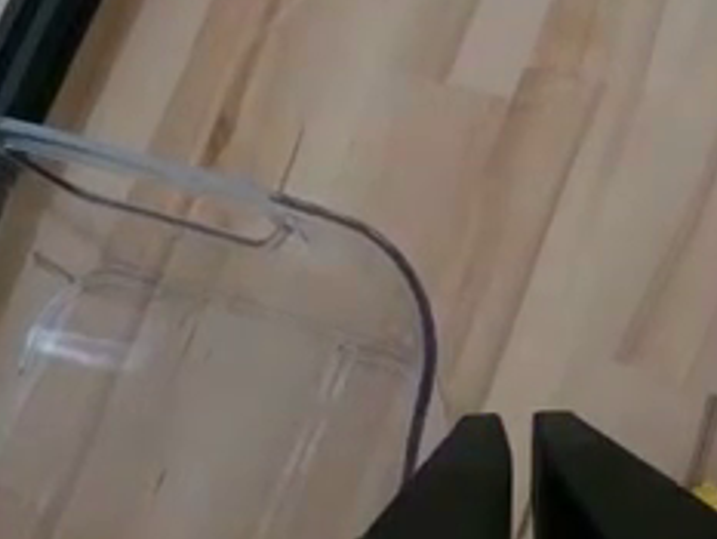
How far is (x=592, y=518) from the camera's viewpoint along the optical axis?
0.254 feet

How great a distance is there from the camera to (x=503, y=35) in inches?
12.69

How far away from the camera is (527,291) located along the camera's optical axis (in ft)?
0.977

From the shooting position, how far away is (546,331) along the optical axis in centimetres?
29.3

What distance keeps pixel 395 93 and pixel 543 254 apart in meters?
0.073

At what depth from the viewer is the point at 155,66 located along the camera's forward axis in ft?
1.154

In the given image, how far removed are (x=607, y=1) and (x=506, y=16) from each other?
33mm

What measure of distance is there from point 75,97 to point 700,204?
215mm

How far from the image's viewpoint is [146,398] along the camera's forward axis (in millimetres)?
319

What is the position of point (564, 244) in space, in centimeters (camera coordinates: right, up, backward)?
(6.3, 0.7, -29.9)

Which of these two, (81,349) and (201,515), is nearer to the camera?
(201,515)

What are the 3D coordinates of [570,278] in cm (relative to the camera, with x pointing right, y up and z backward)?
(6.4, -0.3, -29.6)

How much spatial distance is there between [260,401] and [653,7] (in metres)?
0.175

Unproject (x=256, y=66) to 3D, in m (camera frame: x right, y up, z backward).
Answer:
(-0.034, 0.069, -0.342)

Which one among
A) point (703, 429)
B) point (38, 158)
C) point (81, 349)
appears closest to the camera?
point (703, 429)

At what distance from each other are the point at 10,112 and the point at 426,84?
0.462 ft

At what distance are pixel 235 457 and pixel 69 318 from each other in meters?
0.076

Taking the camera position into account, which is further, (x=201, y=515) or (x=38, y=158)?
(x=38, y=158)

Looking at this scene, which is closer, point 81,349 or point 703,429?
point 703,429

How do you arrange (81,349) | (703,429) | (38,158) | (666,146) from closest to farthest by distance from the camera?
(703,429) → (666,146) → (81,349) → (38,158)

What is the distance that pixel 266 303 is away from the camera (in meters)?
0.318

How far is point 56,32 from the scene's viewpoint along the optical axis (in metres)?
0.353

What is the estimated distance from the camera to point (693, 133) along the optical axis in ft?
0.977
